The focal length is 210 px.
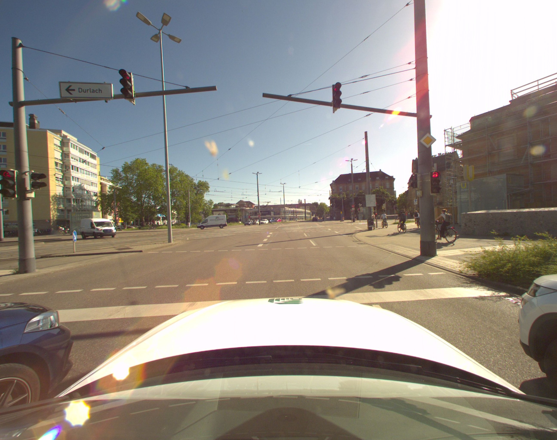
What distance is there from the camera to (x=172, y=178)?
64.8 m

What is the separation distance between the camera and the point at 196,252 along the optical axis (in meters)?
10.2

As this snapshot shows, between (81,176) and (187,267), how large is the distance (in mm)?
70098

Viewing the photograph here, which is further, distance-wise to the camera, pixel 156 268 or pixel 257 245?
pixel 257 245

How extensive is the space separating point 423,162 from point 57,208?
6980 centimetres

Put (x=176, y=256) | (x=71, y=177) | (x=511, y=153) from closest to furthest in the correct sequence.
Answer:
1. (x=176, y=256)
2. (x=511, y=153)
3. (x=71, y=177)

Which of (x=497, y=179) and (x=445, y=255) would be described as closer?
(x=445, y=255)

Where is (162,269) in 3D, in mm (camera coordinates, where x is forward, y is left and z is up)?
(6606, 3790, -1600)

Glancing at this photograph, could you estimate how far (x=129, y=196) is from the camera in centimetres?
5505

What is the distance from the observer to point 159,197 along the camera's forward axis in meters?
59.7

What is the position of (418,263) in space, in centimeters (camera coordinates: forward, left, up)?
(683, -447, -145)

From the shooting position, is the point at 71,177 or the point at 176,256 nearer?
the point at 176,256

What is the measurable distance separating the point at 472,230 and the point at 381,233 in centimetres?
558

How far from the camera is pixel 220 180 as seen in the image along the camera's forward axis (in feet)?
67.4

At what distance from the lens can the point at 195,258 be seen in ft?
28.2

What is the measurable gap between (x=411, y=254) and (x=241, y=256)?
6.97 m

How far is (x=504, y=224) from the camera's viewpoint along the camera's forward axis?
11391 millimetres

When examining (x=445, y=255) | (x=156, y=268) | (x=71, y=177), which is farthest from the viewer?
(x=71, y=177)

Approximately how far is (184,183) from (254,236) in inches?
2378

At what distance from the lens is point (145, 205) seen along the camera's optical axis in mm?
66193

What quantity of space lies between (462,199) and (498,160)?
32.6 feet

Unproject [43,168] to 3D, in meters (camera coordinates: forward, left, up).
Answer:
(45.73, 52.41, 10.78)

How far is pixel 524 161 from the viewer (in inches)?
864
